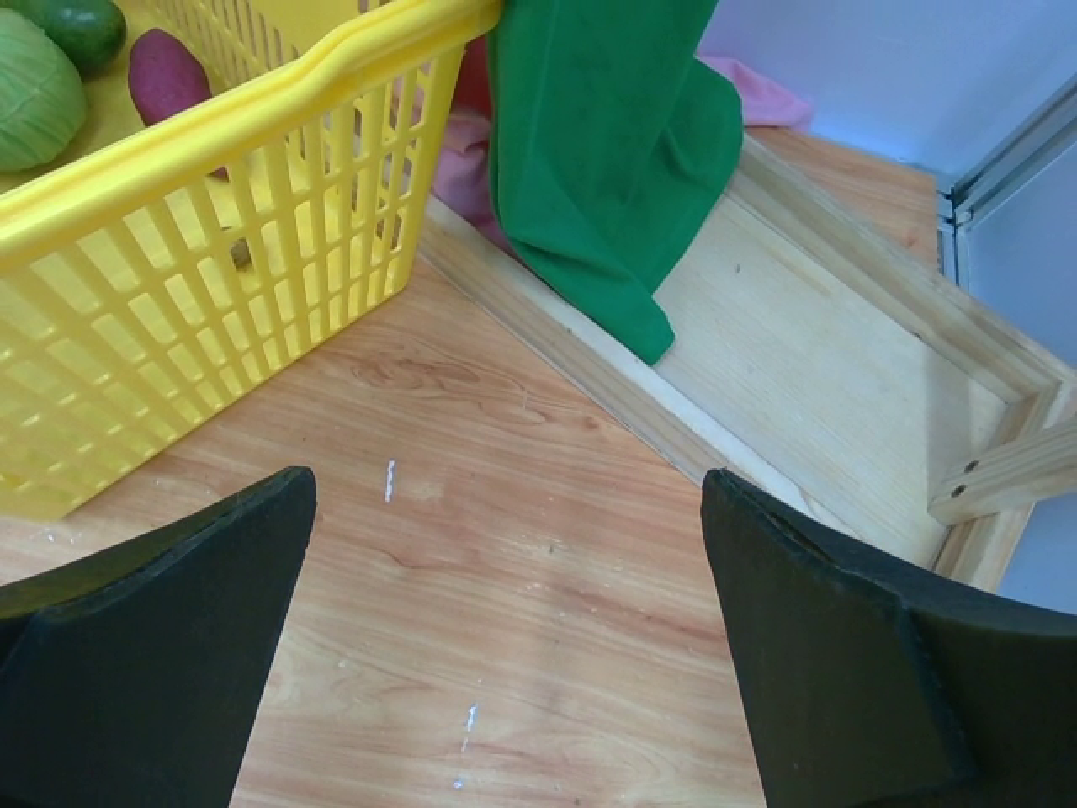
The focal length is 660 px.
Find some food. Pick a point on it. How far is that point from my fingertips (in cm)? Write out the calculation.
Where the fingertips would meet: pixel (504, 486), depth ≈ 14.9 cm
Food: pixel (42, 96), depth ≈ 39.7 cm
Forward = object depth − fingertip depth = 39.7 − 14.9 = 24.8 cm
Right of the fingertips ≈ -29.4 cm
Down from the fingertips ≈ -20.5 cm
Total distance = √(forward² + right² + down²) = √(24.8² + (-29.4)² + (-20.5)²) = 43.6 cm
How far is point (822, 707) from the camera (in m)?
0.09
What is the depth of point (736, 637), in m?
0.13
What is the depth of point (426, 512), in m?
0.40
